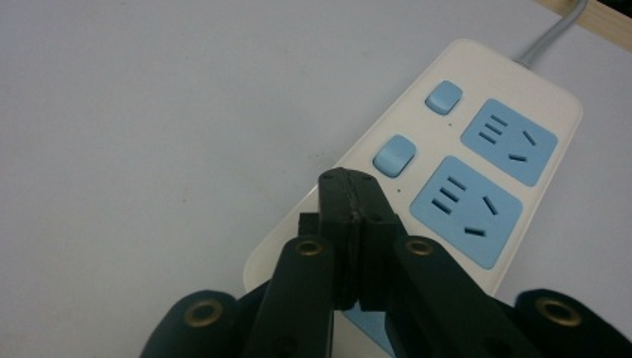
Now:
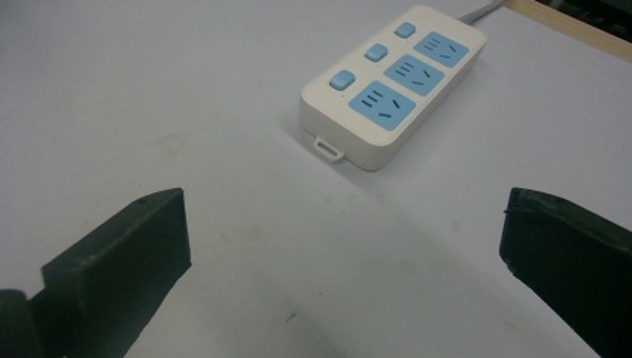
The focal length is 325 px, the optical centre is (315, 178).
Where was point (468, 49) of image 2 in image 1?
[556, 139]
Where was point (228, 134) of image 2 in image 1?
[110, 326]
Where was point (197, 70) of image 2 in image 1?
[72, 166]
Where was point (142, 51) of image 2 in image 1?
out of view
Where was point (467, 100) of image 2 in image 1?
[541, 217]
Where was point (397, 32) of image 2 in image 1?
[430, 102]
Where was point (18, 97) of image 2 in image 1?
out of view
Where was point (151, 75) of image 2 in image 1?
out of view
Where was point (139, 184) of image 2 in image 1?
out of view
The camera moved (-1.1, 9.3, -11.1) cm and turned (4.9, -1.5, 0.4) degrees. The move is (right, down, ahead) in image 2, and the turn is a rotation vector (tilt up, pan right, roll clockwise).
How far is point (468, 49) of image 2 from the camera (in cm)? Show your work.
Match in image 1: (556, 139)
Lens distortion: small
Corrected for the turn = (556, 139) rotated by (-4.9, 1.5, -0.4) degrees = (568, 165)
Parallax in y = 165 - 49 = 116 px
Pixels from centre = 165 - 178 = -13 px
Depth = (focal length * move down - pixels from centre * move ahead) / parallax = (325 * 9.3 - (-13) * (-11.1)) / 116 = (3022.5 - 144.3) / 116 = 2878.2 / 116 = 24.8 cm
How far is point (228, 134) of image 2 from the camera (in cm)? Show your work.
Match in image 1: (110, 326)
Lens distortion: small
Corrected for the turn = (110, 326) rotated by (-4.9, 1.5, -0.4) degrees = (114, 360)
Parallax in y = 360 - 134 = 226 px
Pixels from centre = 360 - 178 = 182 px
Depth = (focal length * move down - pixels from centre * move ahead) / parallax = (325 * 9.3 - 182 * (-11.1)) / 226 = (3022.5 - (-2020.2)) / 226 = 5042.7 / 226 = 22.3 cm
